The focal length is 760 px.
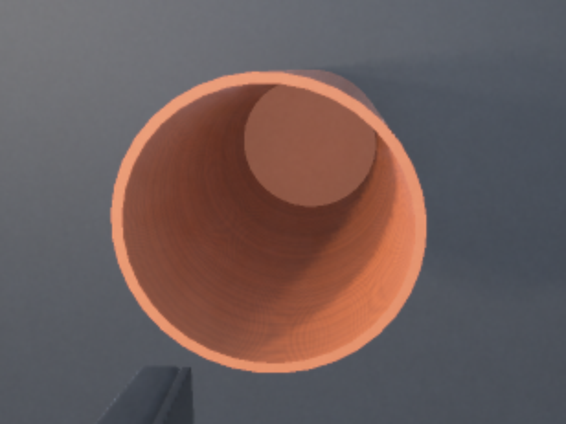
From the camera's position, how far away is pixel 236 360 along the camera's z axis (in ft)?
0.74

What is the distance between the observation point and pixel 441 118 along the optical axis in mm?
309

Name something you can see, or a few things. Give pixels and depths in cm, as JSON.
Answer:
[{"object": "cup", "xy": [269, 221], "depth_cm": 30.5}]

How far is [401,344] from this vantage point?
1.124 feet

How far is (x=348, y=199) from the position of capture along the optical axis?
1.039 feet

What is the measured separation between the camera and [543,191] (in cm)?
31.3

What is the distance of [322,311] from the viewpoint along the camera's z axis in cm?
24.5
